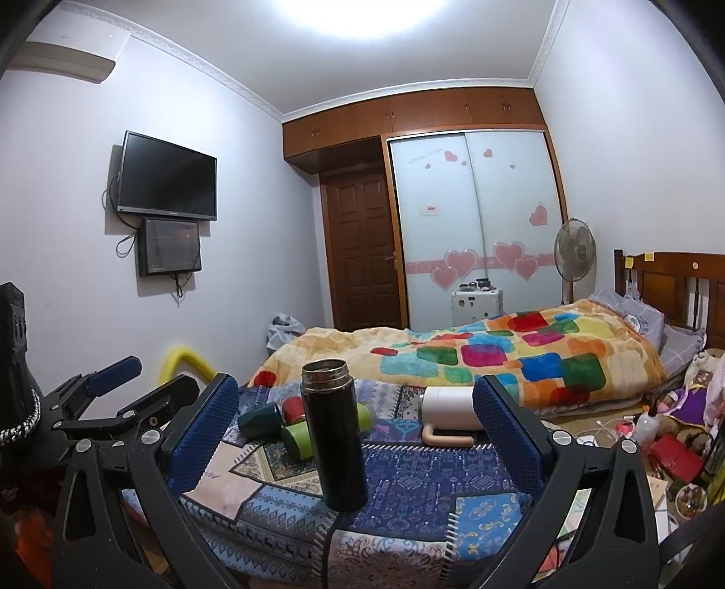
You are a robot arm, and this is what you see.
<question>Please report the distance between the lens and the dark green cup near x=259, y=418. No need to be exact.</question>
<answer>49cm.</answer>
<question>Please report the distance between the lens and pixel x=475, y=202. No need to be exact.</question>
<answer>208cm.</answer>
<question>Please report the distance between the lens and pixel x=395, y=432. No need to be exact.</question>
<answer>50cm.</answer>
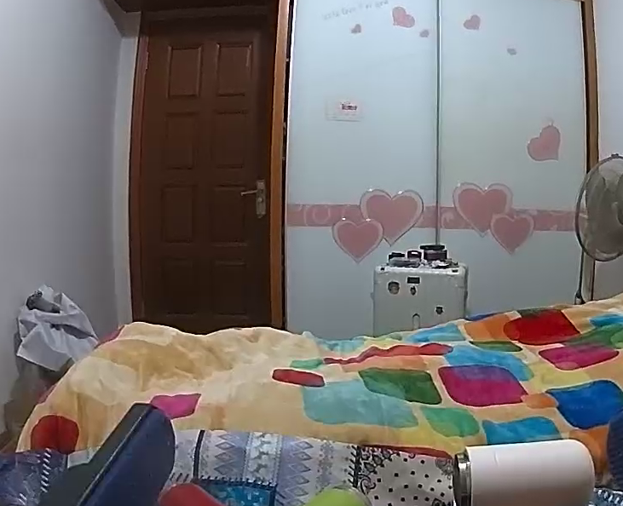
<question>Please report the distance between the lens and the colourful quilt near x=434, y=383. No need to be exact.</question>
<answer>94cm.</answer>
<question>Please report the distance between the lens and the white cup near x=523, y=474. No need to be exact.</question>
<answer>44cm.</answer>
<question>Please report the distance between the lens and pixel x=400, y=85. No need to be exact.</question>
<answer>229cm.</answer>
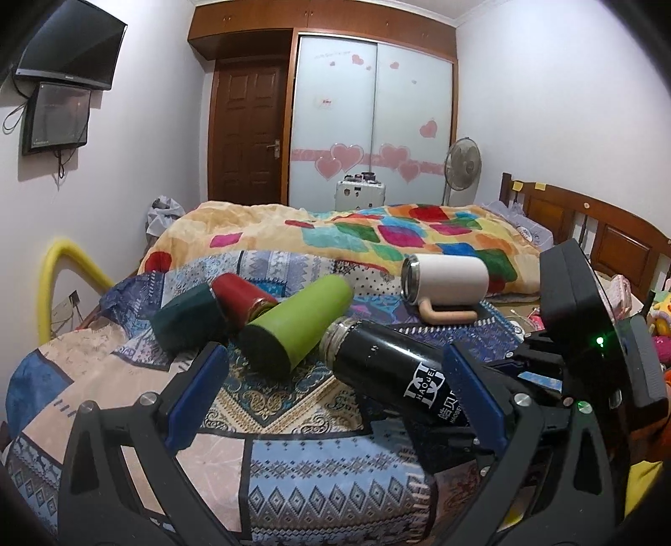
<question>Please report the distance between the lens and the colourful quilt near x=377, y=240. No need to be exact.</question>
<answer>82cm.</answer>
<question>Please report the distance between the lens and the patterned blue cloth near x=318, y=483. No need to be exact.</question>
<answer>14cm.</answer>
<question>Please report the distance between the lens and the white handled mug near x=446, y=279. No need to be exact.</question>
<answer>37cm.</answer>
